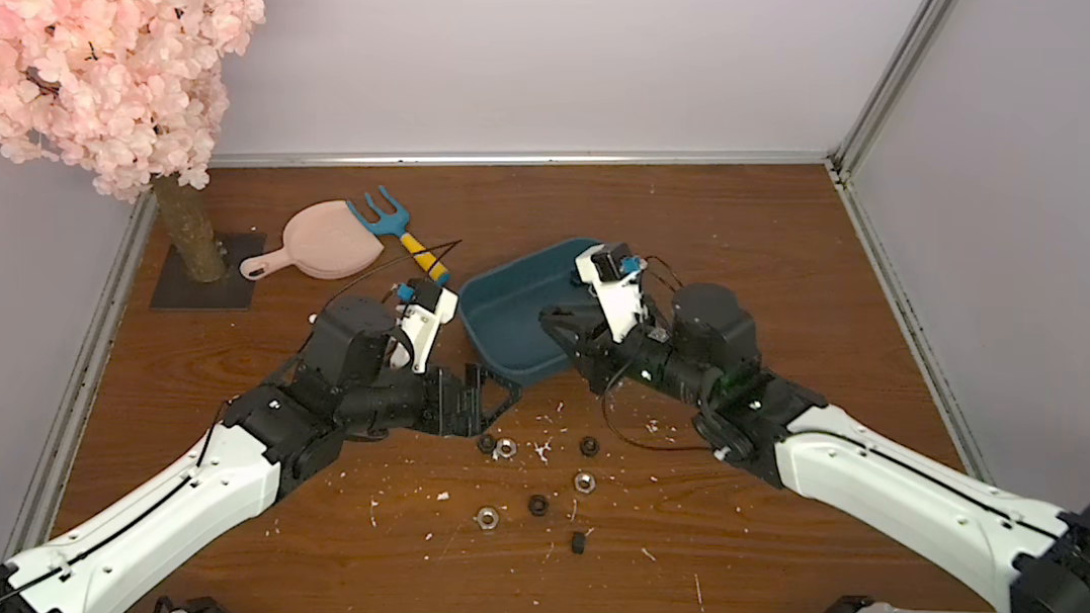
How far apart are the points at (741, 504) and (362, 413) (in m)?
0.503
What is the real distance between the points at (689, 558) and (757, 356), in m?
0.331
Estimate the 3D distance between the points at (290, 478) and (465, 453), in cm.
37.0
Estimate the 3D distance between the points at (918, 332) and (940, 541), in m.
0.694
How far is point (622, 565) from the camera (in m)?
0.827
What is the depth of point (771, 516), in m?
0.858
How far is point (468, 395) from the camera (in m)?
0.677
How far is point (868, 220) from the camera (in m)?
1.211
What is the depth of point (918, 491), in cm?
50.1
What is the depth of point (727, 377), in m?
0.623
